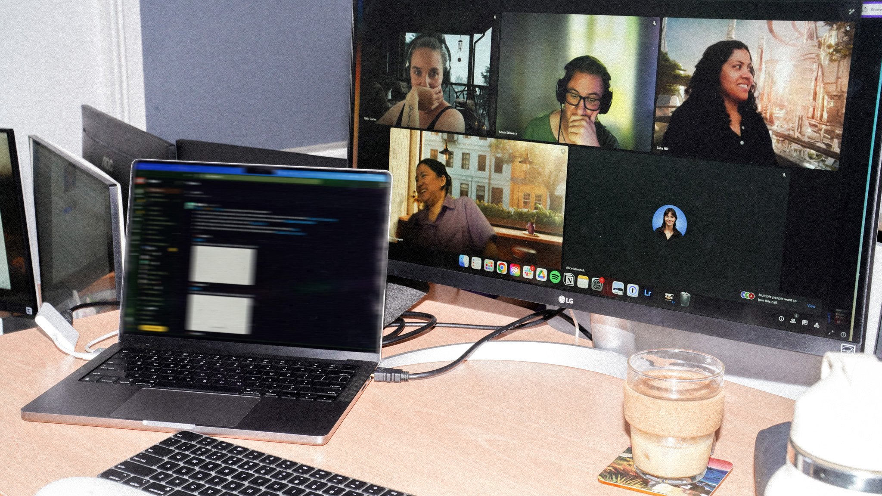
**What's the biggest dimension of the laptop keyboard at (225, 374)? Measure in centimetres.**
About 28 centimeters

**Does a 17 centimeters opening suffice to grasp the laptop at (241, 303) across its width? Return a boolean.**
False

